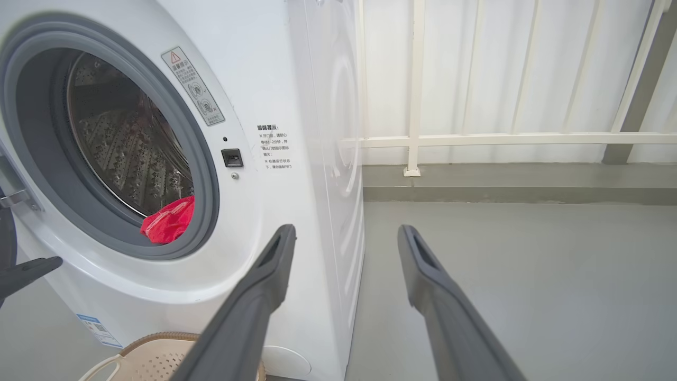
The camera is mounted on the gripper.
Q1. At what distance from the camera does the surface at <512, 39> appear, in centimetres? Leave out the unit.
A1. 93.7

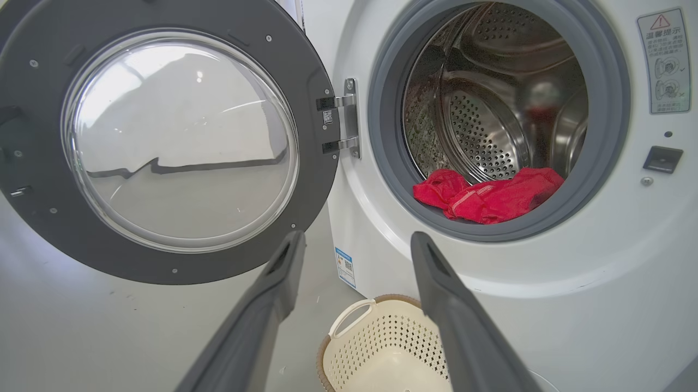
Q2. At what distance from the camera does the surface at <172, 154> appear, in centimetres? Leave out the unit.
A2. 35.3

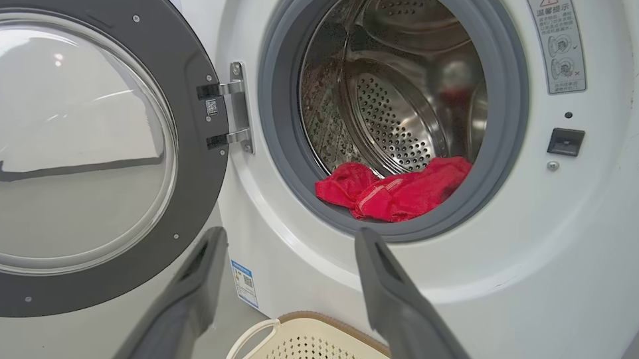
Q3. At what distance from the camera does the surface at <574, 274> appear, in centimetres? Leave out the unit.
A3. 30.4

